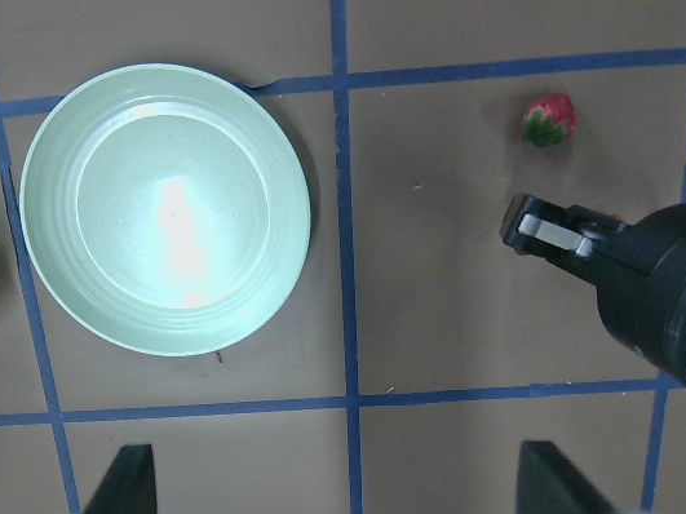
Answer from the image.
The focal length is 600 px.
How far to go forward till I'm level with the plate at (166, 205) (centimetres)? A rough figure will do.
approx. 28 cm
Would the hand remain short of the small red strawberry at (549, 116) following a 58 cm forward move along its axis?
no
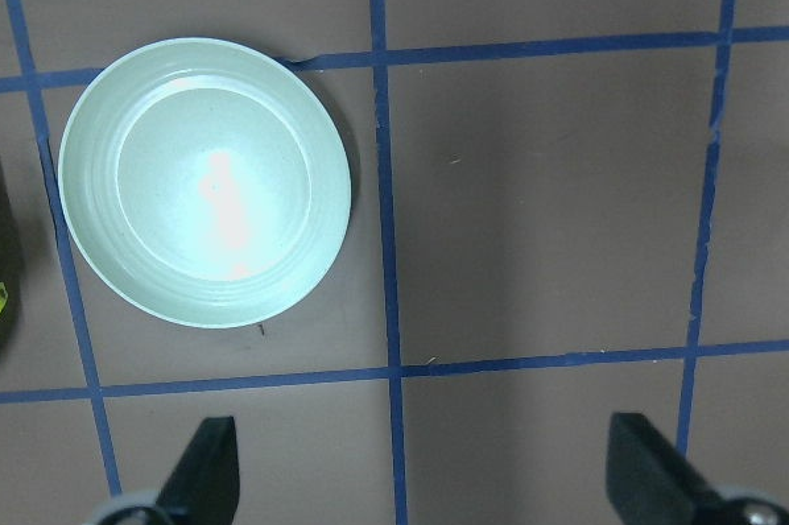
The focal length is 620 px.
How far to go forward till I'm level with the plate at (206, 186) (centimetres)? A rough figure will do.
approx. 29 cm
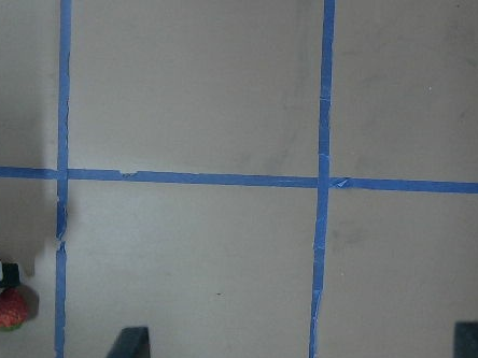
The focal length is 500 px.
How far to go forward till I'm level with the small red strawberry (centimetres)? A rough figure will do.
approx. 28 cm
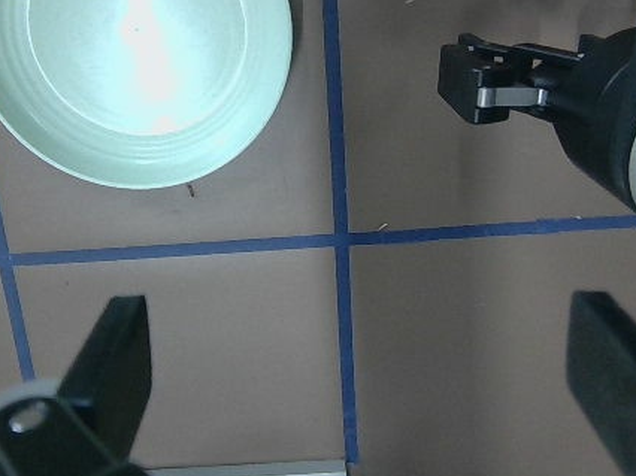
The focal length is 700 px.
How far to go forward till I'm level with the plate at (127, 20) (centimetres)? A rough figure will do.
approx. 29 cm
